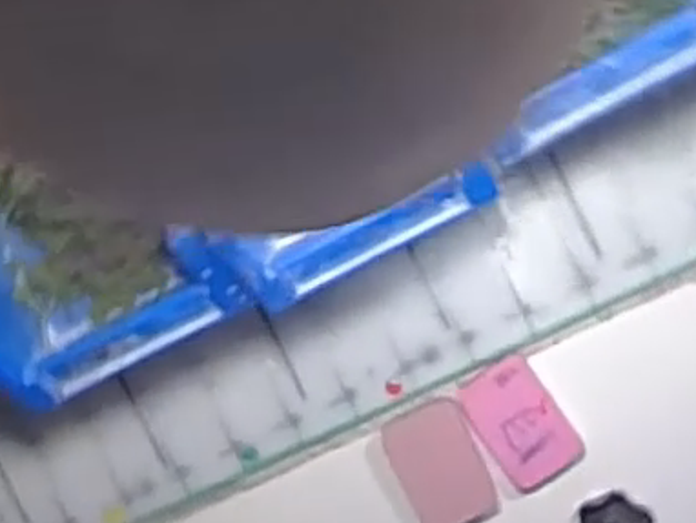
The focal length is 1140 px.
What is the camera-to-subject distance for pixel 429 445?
65.6cm

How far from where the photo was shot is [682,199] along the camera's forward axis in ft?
2.073

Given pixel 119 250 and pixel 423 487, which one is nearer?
pixel 119 250

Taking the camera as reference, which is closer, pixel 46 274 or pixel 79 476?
pixel 46 274

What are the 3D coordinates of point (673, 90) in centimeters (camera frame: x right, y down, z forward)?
(17.9, -9.4, 62.8)

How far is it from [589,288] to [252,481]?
229 millimetres

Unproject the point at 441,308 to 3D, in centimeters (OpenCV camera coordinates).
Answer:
(5.4, 2.7, 65.4)

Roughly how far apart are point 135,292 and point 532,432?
23.9 centimetres

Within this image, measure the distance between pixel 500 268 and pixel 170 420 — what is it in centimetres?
21.4

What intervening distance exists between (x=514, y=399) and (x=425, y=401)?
0.169ft

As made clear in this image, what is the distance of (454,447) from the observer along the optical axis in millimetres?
652

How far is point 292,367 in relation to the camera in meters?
0.669

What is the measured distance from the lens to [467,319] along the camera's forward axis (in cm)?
64.9

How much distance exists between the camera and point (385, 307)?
2.162ft

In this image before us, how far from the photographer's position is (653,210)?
2.078ft

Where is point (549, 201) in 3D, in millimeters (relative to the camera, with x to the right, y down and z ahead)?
(113, -34, 643)

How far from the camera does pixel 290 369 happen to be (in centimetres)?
67.0

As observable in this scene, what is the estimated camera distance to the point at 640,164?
633 mm

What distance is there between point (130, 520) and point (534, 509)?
24.1cm

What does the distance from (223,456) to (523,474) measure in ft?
0.579

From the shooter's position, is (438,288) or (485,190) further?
(438,288)
